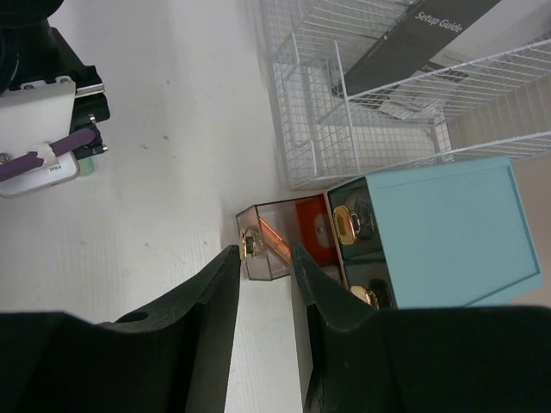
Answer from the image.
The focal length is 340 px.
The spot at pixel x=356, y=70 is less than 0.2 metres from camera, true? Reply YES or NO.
NO.
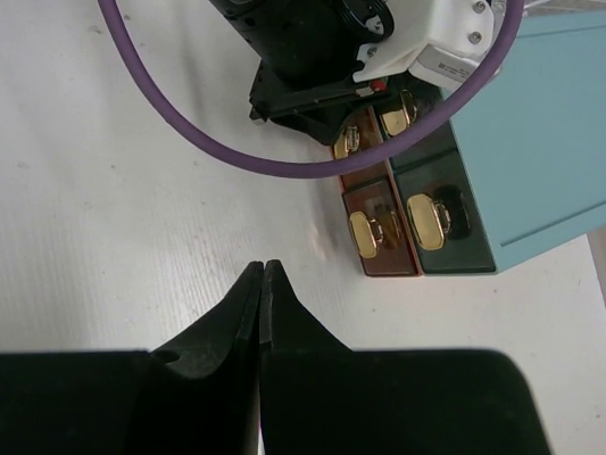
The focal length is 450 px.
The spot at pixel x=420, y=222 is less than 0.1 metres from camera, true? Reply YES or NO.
NO.
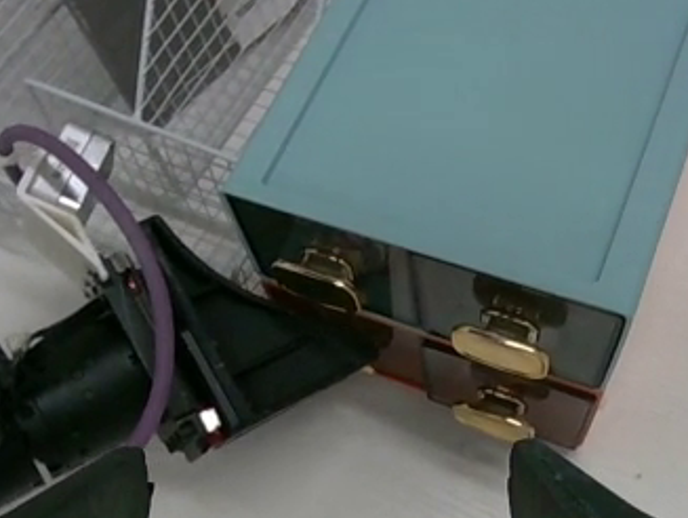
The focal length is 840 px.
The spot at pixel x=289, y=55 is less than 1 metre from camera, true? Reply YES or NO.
YES.
